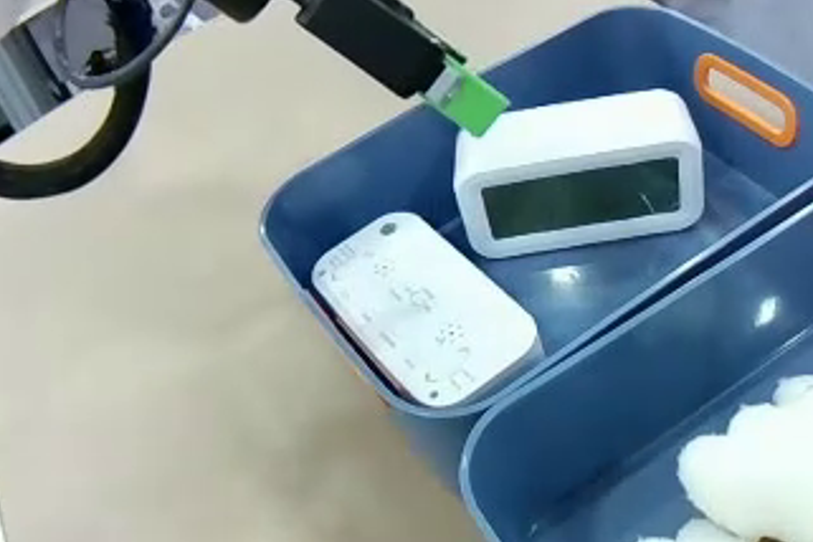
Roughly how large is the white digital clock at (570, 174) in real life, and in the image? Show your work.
Real span ≈ 13.1 cm
Endpoints: (457, 192), (700, 154)
Apparent span = √((700 − 457)² + (192 − 154)²) = 246 px
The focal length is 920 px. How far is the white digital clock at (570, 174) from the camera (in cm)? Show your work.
Depth = focal length × real span / apparent span = 920 × 13.1 / 246 = 49.0 cm
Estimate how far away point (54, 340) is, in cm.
57.7
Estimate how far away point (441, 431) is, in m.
0.378
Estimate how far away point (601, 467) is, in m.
0.434
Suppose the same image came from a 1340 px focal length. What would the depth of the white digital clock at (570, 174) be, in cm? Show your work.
Depth = focal length × real span / apparent span = 1340 × 13.1 / 246 = 71.4 cm
